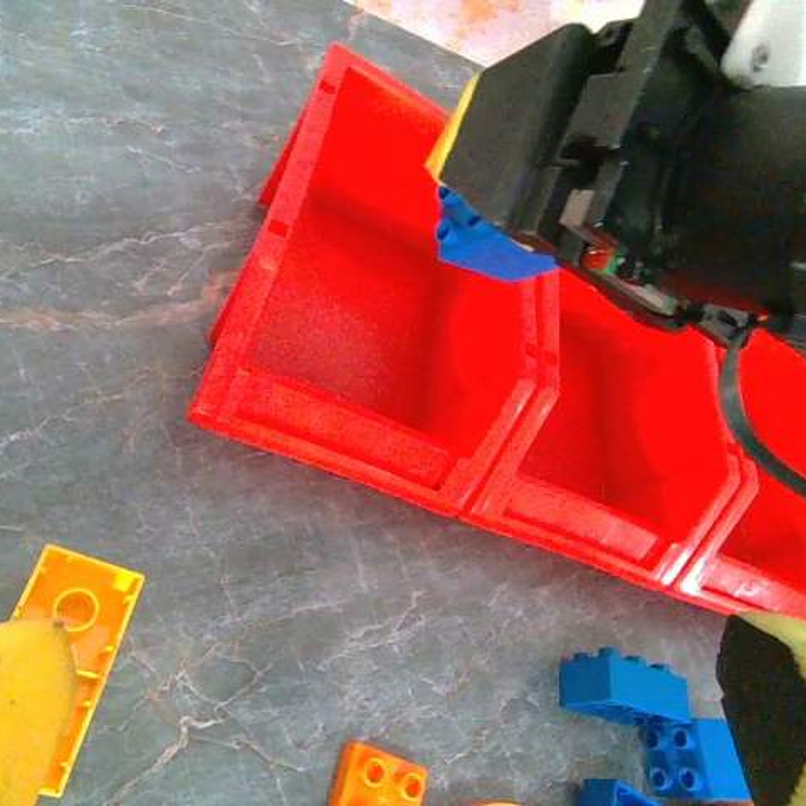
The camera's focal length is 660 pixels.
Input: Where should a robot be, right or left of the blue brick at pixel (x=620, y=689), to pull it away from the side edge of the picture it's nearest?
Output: Left
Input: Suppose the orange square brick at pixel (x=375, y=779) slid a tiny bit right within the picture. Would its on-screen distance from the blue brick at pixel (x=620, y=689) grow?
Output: No
